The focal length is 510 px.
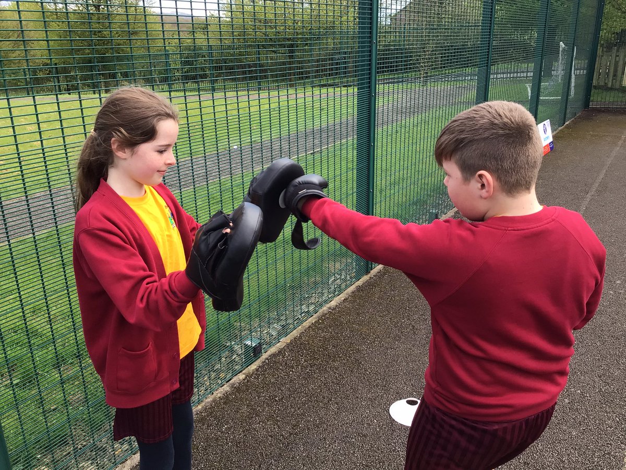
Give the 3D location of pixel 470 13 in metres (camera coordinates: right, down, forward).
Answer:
(1.72, -2.41, 5.52)

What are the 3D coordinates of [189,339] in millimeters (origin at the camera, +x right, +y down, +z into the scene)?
(-500, 422, 2043)

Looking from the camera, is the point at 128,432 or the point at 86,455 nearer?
the point at 128,432

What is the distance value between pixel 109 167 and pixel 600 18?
16264 mm

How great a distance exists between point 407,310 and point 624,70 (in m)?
15.0

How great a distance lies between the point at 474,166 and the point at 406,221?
159 inches

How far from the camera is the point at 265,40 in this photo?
2969mm

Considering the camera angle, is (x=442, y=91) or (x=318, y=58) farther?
(x=442, y=91)

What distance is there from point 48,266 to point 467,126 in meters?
1.91

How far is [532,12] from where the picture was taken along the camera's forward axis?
7762 mm

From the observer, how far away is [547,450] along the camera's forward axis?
2.69 m

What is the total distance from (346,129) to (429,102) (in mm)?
1550

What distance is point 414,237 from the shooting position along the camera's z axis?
4.76 ft

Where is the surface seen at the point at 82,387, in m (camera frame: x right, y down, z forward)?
(-1.23, 0.81, 2.70)

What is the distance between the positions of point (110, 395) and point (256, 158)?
1.78 metres

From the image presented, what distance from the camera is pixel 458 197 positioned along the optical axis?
5.08 feet

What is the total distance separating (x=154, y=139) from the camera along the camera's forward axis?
1.71 m

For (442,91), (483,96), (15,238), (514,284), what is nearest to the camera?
(514,284)

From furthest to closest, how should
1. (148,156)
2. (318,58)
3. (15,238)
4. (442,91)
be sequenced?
(442,91)
(318,58)
(15,238)
(148,156)

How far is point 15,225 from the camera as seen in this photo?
2043mm

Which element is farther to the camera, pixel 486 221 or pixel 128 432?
pixel 128 432

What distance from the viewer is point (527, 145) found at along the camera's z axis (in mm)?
1470

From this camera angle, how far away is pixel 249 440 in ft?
9.19
